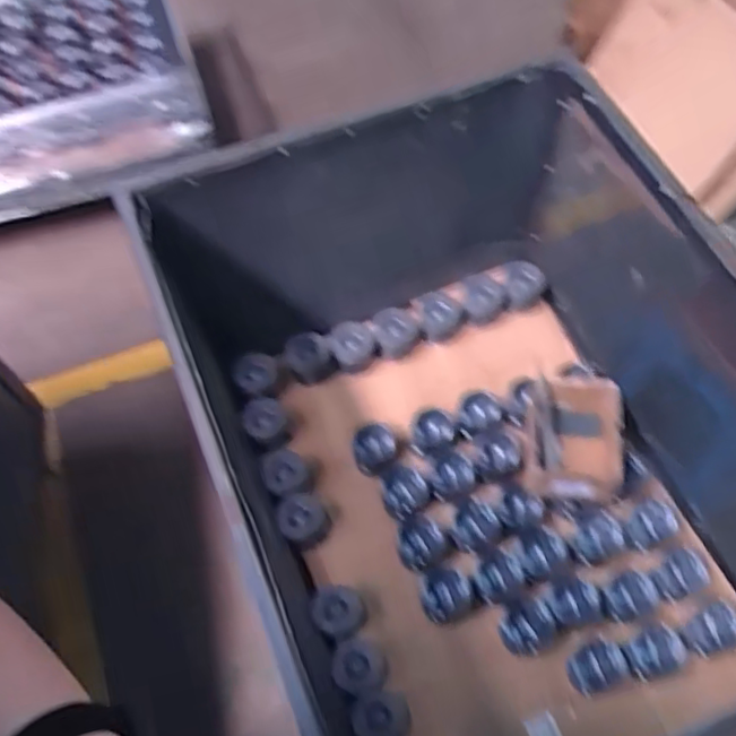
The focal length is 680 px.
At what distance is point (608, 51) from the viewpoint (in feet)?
6.905

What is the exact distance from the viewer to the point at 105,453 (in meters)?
1.648

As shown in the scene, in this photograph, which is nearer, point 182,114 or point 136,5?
point 182,114

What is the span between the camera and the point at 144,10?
2.048m

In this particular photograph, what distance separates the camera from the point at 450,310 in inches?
57.87

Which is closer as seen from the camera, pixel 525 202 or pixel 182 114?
pixel 525 202

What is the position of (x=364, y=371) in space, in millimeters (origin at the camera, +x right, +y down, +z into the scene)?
(-1, 20, 1444)

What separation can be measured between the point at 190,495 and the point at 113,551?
0.200 meters

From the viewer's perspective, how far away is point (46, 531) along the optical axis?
1.430 metres

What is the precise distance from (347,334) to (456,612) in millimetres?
581

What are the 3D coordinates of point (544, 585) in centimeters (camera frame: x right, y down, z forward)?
(31.2, 38.5, 113.1)

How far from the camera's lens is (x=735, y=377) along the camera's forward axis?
3.859 ft

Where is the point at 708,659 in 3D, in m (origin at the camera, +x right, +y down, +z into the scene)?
(0.581, 0.498, 1.051)

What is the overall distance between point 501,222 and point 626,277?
0.996ft

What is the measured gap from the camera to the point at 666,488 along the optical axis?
1.236 m

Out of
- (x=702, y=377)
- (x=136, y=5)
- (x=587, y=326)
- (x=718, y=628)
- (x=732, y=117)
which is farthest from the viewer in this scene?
(x=136, y=5)

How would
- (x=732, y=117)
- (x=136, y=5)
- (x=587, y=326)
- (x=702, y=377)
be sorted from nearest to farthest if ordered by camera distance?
(x=702, y=377)
(x=587, y=326)
(x=732, y=117)
(x=136, y=5)

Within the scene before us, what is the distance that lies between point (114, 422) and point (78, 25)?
105.1 centimetres

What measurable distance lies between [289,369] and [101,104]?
2.501 ft

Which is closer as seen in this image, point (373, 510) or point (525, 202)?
point (373, 510)

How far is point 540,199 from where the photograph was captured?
1446mm

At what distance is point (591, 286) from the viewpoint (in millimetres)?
1416

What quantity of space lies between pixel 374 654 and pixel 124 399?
943 mm
